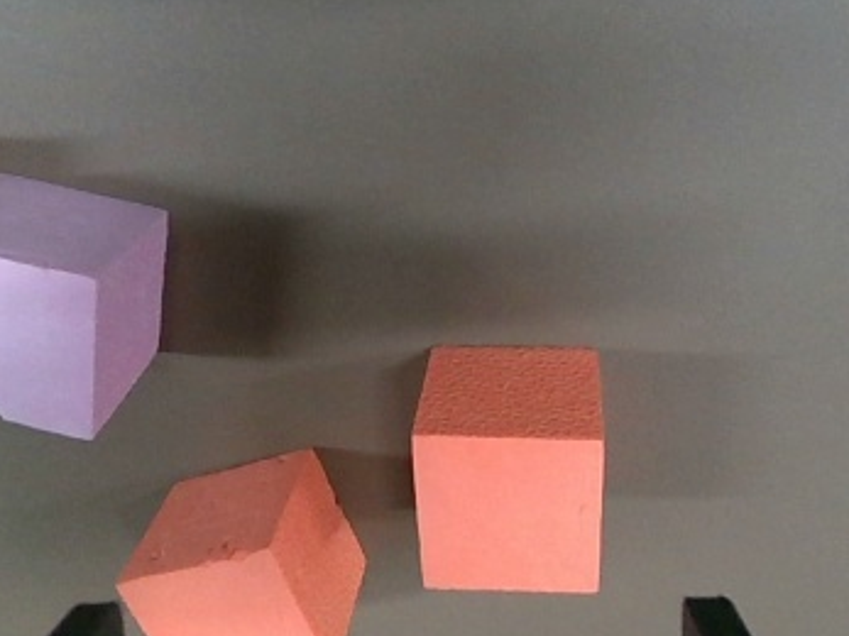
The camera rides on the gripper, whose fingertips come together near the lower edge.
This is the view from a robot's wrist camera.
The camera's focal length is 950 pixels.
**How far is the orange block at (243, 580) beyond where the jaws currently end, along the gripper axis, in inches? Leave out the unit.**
6

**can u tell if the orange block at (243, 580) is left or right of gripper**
left

